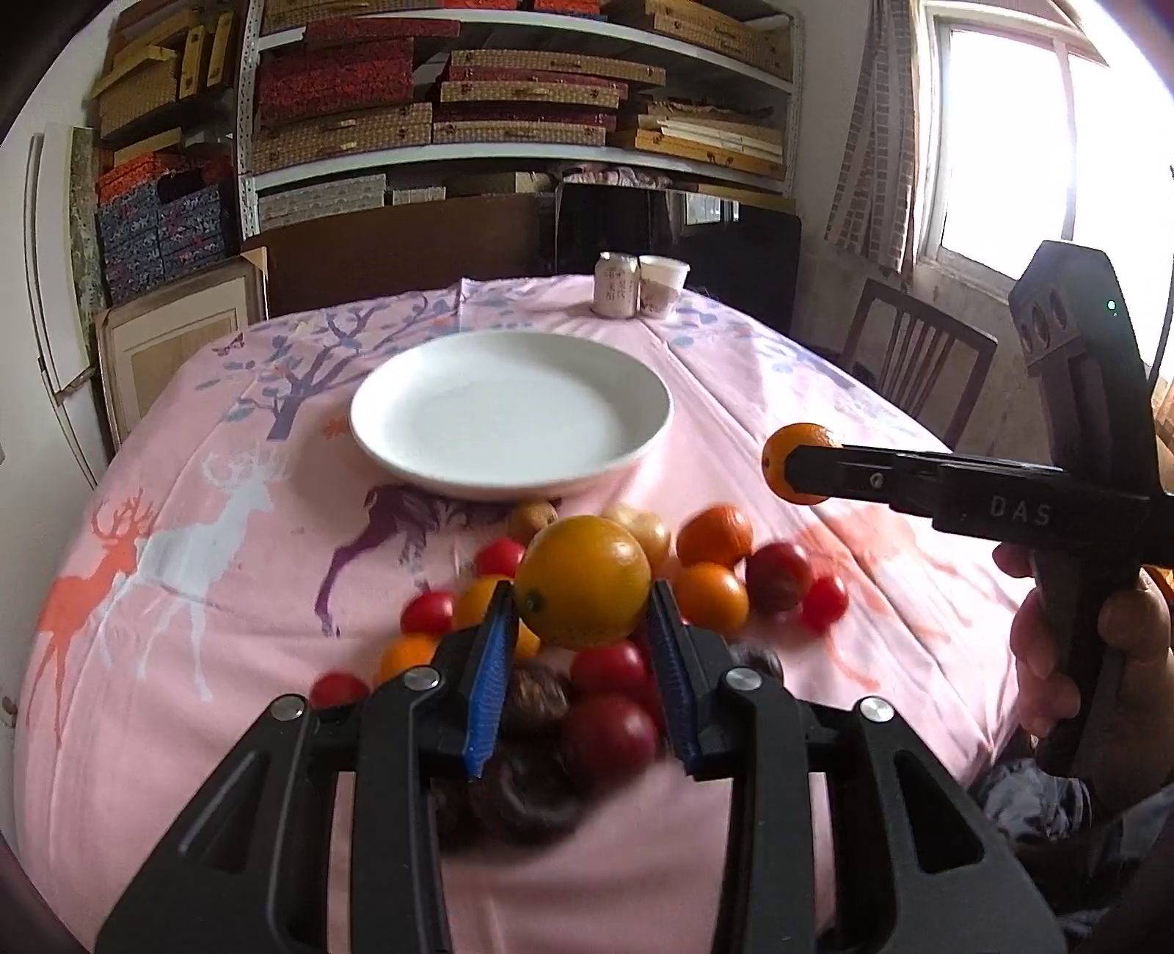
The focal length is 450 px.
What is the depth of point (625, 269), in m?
0.582
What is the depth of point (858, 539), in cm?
27.9
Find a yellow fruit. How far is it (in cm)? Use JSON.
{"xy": [585, 577], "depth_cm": 10.2}
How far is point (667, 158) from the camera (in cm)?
121.6
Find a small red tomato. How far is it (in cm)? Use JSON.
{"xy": [825, 601], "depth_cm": 21.4}
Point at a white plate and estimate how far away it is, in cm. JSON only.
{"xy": [475, 415], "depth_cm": 37.2}
